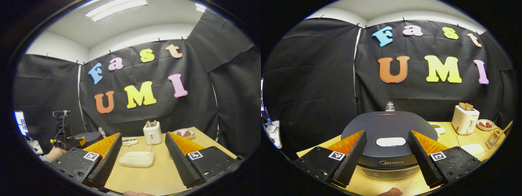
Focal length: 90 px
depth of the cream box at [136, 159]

Around 32.6 cm.

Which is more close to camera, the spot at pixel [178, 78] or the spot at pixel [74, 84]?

The spot at pixel [178, 78] is in front.

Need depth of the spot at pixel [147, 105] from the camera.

Roughly 97.7 cm.

